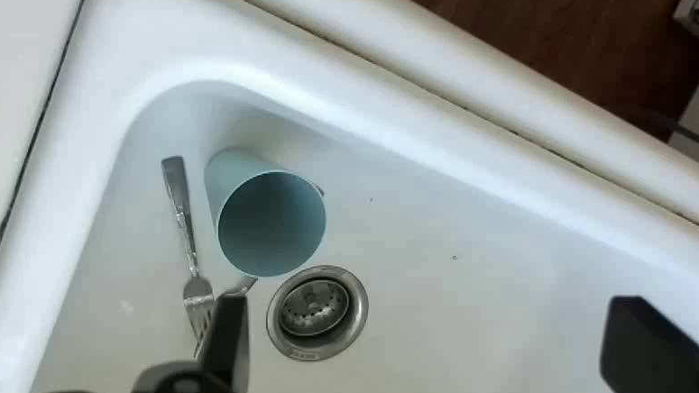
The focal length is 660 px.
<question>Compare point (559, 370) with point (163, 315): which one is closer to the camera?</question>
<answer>point (163, 315)</answer>
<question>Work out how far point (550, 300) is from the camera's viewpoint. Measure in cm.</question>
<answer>80.9 cm</answer>
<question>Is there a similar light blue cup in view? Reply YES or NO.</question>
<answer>YES</answer>
